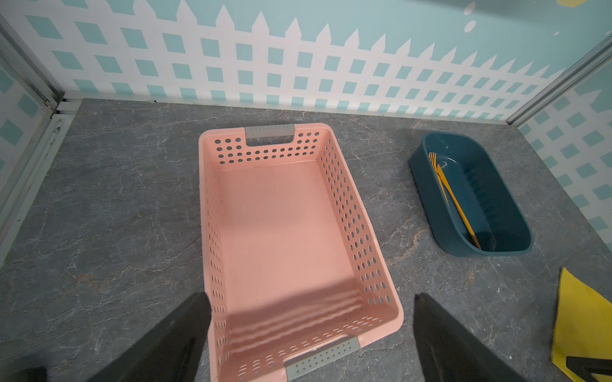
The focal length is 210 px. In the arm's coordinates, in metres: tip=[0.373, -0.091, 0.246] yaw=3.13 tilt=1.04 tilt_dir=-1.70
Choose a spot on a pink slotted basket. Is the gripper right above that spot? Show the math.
Pink slotted basket: pixel (300, 289)
Spot straight below the gripper: (272, 322)
Offset right in the image ~ 0.038 m
Offset up in the image ~ 0.038 m
Image right, in the arm's axes = (cos(yaw), sin(yaw)) = (cos(3.13), sin(3.13)) = (-1.000, 0.012)
Image up, in the arm's axes = (-sin(yaw), cos(yaw)) = (-0.012, -1.000)
Move = offset right * image right + offset up * image up = 0.038 * (-1.000, 0.012) + 0.038 * (-0.012, -1.000) = (-0.038, -0.038) m
New position = tip + move = (0.373, -0.091) + (-0.038, -0.038) = (0.335, -0.129) m
Distance to move = sqrt((-0.038)**2 + (-0.038)**2) = 0.054 m
Lined up (within 0.02 m)? 0.054 >= 0.02, so no
